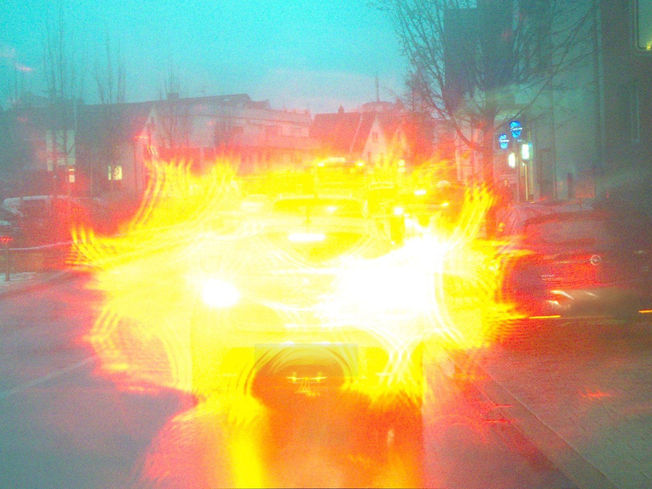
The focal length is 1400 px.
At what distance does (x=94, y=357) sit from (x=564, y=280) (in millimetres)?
4742

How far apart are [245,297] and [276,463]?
146 centimetres

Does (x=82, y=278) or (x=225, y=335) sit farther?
(x=82, y=278)

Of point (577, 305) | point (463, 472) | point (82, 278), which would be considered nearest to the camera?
point (463, 472)

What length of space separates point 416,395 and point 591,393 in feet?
6.74

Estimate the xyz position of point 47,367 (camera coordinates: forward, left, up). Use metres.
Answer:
(12.96, 2.59, -1.14)

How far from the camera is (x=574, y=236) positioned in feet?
40.3

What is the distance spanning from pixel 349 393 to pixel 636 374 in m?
3.57

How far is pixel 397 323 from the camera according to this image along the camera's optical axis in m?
9.72

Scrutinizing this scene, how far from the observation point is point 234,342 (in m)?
9.70

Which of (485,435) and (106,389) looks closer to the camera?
(485,435)

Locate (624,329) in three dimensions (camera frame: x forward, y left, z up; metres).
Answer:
(13.08, -2.79, -0.79)

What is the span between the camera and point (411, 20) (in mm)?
20885

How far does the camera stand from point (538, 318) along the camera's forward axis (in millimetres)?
13240

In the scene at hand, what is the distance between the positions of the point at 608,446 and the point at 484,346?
6122 mm

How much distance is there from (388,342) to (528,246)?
3.34 metres

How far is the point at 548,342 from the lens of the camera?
13264 mm

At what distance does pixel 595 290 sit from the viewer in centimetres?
1319

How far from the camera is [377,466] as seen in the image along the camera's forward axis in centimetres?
961

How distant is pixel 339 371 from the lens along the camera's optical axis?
9565 millimetres

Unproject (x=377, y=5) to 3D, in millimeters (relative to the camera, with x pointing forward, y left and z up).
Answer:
(20441, -757, 3472)

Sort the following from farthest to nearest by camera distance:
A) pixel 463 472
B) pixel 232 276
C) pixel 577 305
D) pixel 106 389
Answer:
pixel 577 305 > pixel 106 389 > pixel 232 276 > pixel 463 472

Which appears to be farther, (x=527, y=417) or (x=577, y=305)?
(x=577, y=305)
